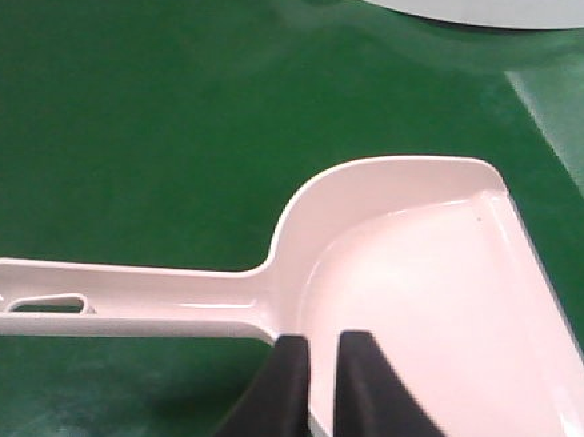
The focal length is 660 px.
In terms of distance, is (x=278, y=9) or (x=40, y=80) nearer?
(x=40, y=80)

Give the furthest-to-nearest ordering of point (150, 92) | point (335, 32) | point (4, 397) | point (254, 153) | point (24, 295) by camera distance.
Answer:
1. point (335, 32)
2. point (150, 92)
3. point (254, 153)
4. point (4, 397)
5. point (24, 295)

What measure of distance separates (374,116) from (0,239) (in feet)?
0.840

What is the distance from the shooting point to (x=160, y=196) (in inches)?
16.61

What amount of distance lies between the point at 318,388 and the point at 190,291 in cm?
9.3

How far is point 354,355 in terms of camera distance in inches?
6.32

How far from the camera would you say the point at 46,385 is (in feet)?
1.108

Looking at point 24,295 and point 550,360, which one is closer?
point 24,295

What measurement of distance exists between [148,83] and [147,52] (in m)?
0.039

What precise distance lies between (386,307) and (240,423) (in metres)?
0.280

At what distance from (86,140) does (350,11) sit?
0.250 meters

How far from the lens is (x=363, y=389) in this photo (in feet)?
0.332

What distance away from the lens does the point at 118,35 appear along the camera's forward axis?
1.767 feet

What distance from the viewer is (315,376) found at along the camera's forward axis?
0.337 m

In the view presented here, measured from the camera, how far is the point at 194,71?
1.665 feet

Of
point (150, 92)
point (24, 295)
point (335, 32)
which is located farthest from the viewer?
point (335, 32)

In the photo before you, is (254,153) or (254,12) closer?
(254,153)

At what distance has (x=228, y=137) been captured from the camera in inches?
18.05

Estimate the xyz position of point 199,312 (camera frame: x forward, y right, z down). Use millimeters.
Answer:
(283, -40, 40)

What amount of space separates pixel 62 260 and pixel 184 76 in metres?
0.183

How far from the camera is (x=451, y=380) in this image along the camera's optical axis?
336 mm

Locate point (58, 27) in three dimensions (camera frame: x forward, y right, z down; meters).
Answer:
(0.546, -0.190, -0.155)

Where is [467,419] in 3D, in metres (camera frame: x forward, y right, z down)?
(0.323, 0.086, 0.099)
